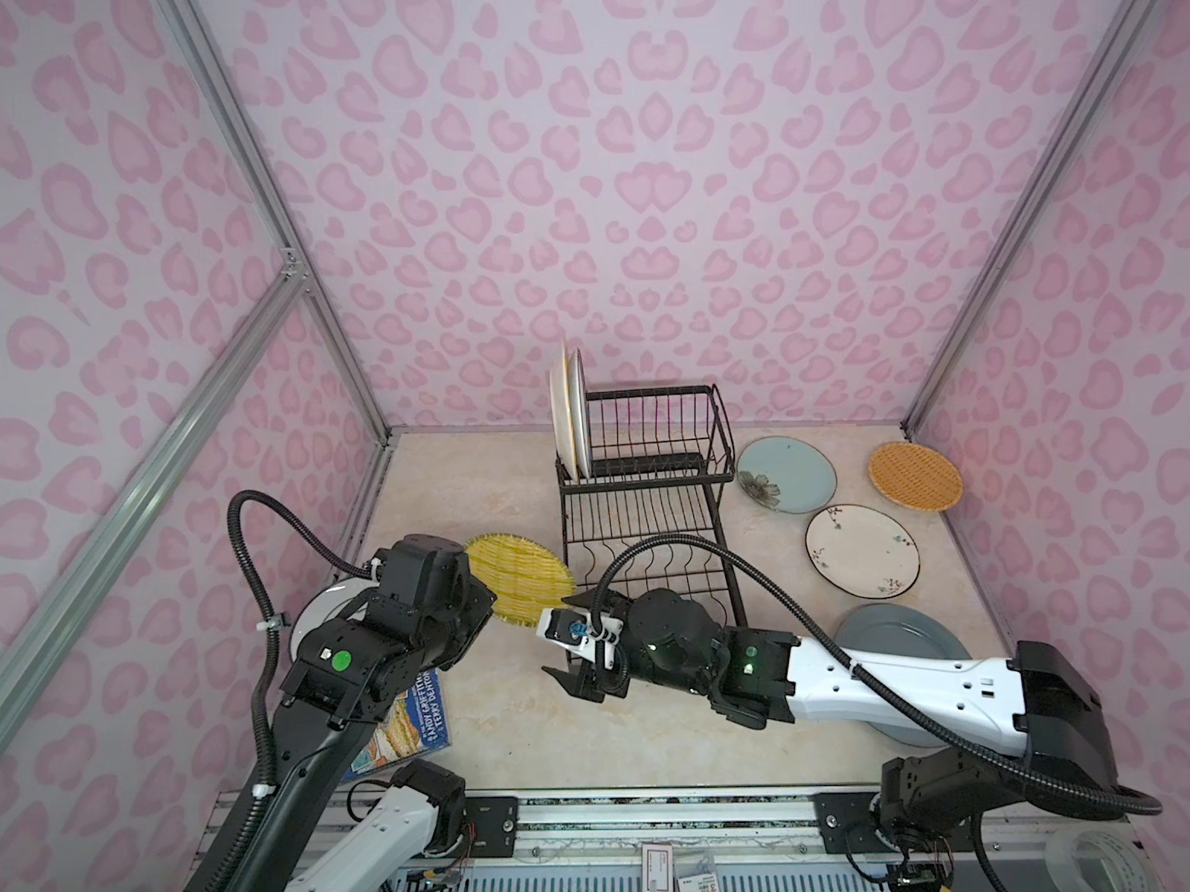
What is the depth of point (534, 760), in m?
0.81
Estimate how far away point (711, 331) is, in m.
1.08
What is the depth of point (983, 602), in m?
1.00
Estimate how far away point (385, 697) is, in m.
0.45
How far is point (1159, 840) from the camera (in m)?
0.71
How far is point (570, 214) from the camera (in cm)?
91.9
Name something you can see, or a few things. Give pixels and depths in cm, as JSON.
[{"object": "star plate yellow rim", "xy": [560, 383], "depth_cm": 72.5}, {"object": "white plate orange sunburst", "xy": [581, 438], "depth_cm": 91.7}, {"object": "white tape roll", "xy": [1129, 874], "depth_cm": 69.3}, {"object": "white plate small drawings", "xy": [858, 549], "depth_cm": 102.4}, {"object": "orange woven tray", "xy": [917, 477], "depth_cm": 112.7}, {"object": "aluminium frame left diagonal", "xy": [71, 600], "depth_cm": 53.6}]
